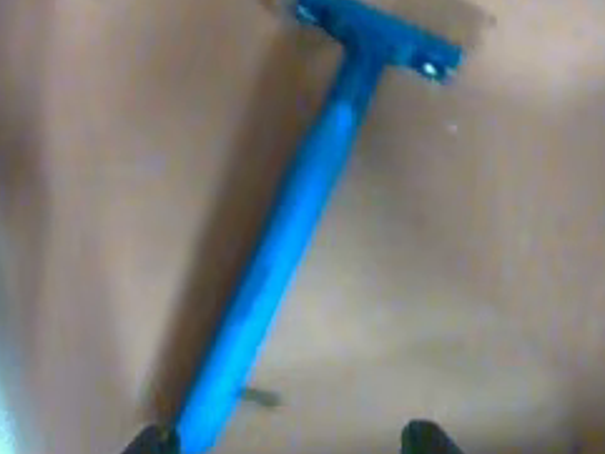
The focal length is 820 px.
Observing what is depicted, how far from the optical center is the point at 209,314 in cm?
20.3

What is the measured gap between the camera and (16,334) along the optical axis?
20.2 cm

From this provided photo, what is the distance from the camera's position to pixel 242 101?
19.5cm

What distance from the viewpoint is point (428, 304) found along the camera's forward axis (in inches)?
8.05

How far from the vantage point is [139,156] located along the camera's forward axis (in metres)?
0.20

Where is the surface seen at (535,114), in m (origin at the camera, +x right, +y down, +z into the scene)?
(0.057, -0.028, 0.197)

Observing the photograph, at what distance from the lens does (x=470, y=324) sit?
206 millimetres

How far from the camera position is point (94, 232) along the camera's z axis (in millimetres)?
199

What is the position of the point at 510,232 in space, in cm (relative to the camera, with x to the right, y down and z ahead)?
(5.1, 0.1, 20.2)

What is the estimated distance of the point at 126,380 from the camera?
0.673 feet

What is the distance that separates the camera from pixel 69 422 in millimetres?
206

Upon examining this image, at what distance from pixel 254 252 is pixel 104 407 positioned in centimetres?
5.5

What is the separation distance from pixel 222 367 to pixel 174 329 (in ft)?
0.05

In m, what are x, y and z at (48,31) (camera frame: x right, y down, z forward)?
(-0.060, -0.047, 0.190)

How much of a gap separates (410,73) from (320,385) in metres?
0.08

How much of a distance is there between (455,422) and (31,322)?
0.11m

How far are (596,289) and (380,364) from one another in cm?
5.7

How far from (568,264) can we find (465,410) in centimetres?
4.5
